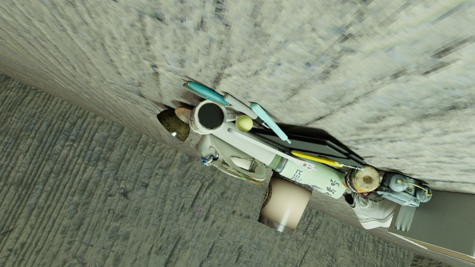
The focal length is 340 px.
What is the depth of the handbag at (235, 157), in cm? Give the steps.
Edges: (197, 143), (264, 179)
Physical size across the view ~ 21.2 cm
Size in the image = sqrt((264 - 197)**2 + (179 - 143)**2) = 76 px
Depth = focal length * physical size / size in the image = 340 * 21.2 / 76 = 94.8 cm
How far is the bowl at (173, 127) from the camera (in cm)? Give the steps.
Edges: (161, 111), (187, 138)
Physical size across the view ~ 11.9 cm
Size in the image = sqrt((187 - 161)**2 + (138 - 111)**2) = 37 px
Depth = focal length * physical size / size in the image = 340 * 11.9 / 37 = 109.4 cm
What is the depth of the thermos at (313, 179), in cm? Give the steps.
Edges: (274, 158), (346, 189)
Physical size across the view ~ 21.8 cm
Size in the image = sqrt((346 - 274)**2 + (189 - 158)**2) = 78 px
Depth = focal length * physical size / size in the image = 340 * 21.8 / 78 = 95.0 cm
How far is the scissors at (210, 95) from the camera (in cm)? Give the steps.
Edges: (184, 83), (231, 106)
Physical size across the view ~ 11.1 cm
Size in the image = sqrt((231 - 184)**2 + (106 - 83)**2) = 52 px
Depth = focal length * physical size / size in the image = 340 * 11.1 / 52 = 72.6 cm
